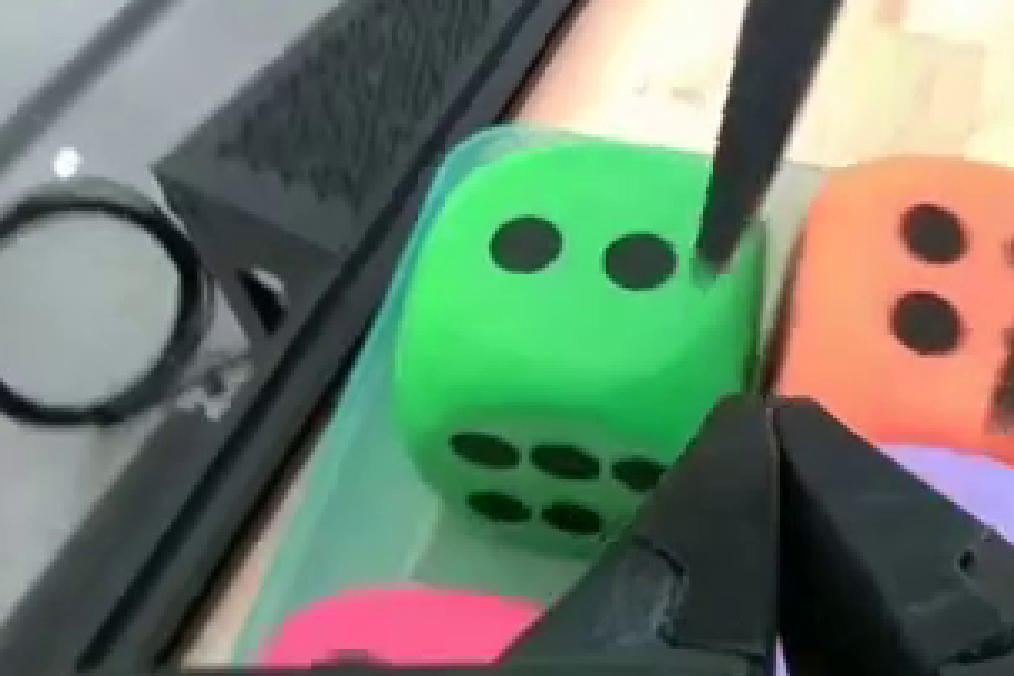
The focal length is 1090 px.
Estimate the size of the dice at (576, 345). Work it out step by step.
Actual size: about 9.9 cm
Edges: (548, 542), (605, 142)
Apparent size = sqrt((605 - 548)^2 + (542 - 142)^2) = 404 px
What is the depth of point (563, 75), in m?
0.390
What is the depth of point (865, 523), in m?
0.077
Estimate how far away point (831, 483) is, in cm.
8.5
